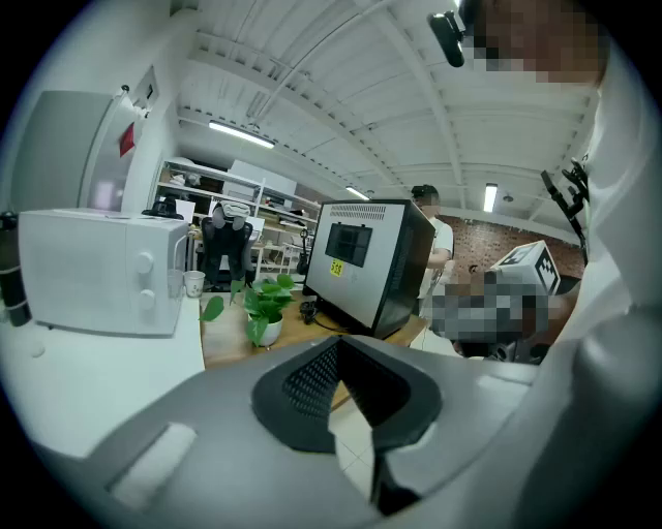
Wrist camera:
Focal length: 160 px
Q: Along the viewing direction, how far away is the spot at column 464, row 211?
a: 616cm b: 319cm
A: b: 319cm
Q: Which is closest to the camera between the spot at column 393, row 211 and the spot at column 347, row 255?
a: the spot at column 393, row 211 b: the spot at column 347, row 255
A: a: the spot at column 393, row 211
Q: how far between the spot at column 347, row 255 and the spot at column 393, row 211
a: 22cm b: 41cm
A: a: 22cm
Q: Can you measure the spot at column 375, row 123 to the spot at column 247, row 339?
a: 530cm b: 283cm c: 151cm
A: b: 283cm
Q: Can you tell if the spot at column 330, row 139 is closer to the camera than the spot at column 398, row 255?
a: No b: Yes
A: a: No
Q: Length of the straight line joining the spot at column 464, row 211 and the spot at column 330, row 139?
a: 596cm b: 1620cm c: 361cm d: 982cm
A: c: 361cm
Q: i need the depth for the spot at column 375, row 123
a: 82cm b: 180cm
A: b: 180cm
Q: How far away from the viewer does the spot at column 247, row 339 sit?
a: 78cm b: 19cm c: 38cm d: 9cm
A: c: 38cm
